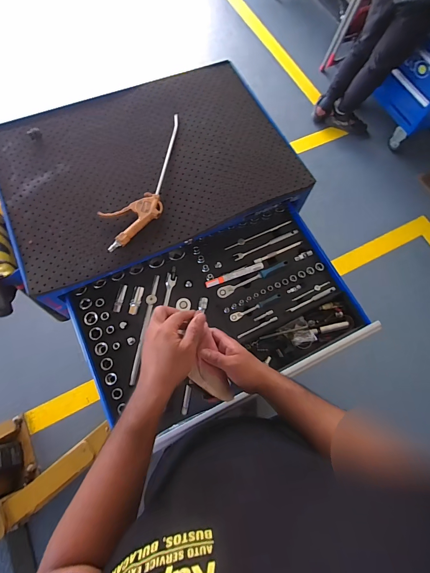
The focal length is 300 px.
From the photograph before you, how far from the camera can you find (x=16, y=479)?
1.261 meters

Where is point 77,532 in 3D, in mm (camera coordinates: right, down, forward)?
(-160, 285, 343)

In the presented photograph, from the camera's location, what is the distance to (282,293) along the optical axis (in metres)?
0.696

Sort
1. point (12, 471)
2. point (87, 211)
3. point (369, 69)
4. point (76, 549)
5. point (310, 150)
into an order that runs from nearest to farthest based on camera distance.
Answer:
point (76, 549), point (87, 211), point (12, 471), point (369, 69), point (310, 150)

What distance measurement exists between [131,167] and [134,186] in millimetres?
53

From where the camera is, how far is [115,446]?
15.42 inches

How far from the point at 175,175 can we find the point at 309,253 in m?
0.376

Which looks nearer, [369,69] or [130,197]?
[130,197]

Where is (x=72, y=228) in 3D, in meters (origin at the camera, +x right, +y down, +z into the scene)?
(-0.309, -0.127, 0.643)

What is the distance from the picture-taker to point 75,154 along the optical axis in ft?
2.335

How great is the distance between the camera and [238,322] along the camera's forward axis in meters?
0.674

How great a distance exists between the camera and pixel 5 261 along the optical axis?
64.2 cm

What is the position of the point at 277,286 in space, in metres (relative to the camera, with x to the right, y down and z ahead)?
(0.147, 0.000, 0.697)

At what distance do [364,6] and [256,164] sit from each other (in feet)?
6.677

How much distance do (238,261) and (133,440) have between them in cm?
45.7

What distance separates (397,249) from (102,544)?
2187mm

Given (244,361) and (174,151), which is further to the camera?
(174,151)

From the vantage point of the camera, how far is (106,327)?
643 millimetres

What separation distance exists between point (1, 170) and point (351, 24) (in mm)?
2444

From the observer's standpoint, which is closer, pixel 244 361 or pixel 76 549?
pixel 76 549

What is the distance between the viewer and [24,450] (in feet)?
4.407

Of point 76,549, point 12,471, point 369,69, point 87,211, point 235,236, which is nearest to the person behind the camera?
point 76,549

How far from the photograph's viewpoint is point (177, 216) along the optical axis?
0.661 m
